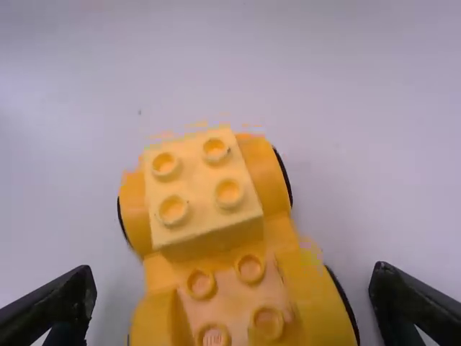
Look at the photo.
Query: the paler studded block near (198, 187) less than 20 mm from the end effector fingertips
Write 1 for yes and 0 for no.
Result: 0
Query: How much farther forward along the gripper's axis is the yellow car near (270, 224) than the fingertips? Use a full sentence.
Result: For the fingertips to be even with the yellow car near (270, 224), the arm must advance 0.7 cm.
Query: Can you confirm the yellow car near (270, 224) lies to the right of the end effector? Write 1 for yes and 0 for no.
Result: 1
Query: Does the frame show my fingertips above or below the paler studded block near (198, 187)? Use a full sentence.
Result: The fingertips appear below the paler studded block near (198, 187) in the frame.
